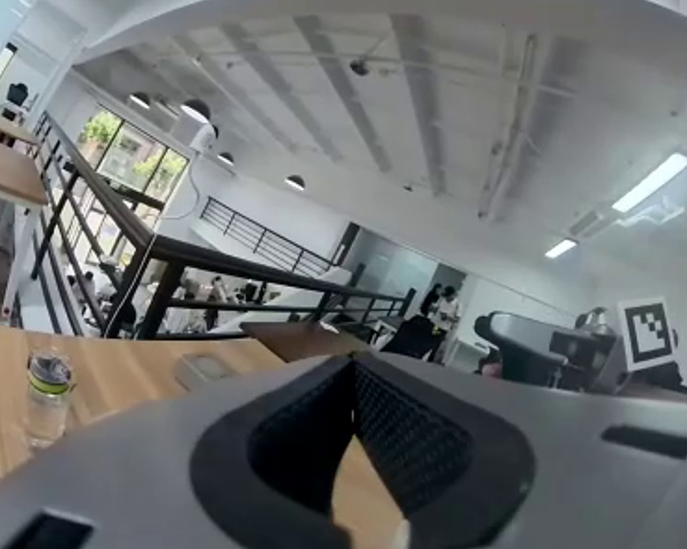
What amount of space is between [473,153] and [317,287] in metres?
3.343

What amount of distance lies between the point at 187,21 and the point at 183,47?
3.443 meters

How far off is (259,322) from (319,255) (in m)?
5.100

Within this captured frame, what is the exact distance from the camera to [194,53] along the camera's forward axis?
3.571m

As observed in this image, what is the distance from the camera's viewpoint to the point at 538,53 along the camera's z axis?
157.5 cm

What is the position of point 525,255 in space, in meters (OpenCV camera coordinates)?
(3.796, -0.253, 5.299)

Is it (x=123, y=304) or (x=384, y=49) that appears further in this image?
(x=384, y=49)

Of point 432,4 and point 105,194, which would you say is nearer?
point 432,4

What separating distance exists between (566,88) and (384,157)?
12.420 feet

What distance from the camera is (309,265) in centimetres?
655.8

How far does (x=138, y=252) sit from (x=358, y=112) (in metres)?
4.221

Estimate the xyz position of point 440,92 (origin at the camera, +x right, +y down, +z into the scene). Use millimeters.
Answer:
(1194, -2156, 2809)

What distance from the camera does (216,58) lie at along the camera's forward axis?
3707 millimetres

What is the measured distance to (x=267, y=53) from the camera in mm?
3268

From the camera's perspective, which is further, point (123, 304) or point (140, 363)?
point (123, 304)

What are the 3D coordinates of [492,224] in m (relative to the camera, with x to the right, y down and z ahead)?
(3.159, -0.967, 5.479)

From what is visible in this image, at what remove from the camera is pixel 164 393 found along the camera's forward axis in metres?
0.617

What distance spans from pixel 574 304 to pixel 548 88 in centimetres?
484.0

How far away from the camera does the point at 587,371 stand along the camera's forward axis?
0.210m

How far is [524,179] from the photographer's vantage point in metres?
3.682

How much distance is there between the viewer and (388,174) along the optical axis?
19.444 feet

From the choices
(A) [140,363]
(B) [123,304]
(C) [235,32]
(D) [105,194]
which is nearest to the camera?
(A) [140,363]

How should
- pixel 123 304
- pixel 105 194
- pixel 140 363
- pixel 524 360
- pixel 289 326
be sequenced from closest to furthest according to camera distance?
pixel 524 360
pixel 140 363
pixel 123 304
pixel 105 194
pixel 289 326
